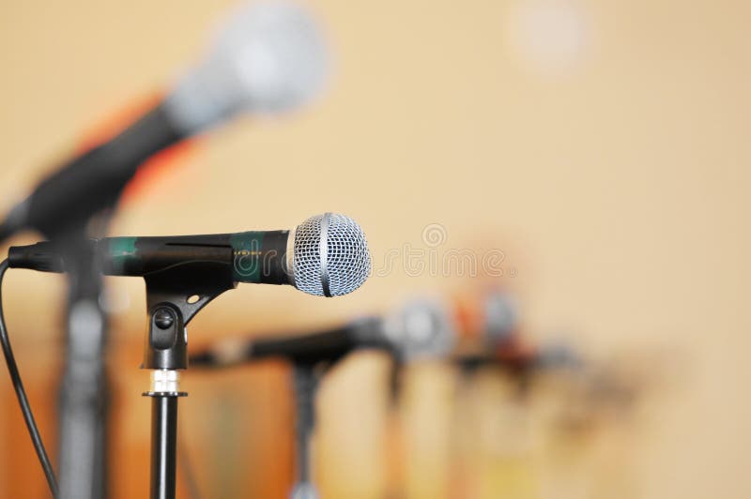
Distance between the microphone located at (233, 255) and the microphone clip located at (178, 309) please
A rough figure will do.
5 cm
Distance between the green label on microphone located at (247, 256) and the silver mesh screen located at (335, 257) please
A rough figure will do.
6 cm
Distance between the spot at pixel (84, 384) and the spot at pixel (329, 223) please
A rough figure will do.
18 cm
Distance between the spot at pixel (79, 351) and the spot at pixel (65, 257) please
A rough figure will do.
6 cm
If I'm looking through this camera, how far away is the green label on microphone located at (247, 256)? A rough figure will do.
77 cm
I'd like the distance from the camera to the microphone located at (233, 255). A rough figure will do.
77 cm
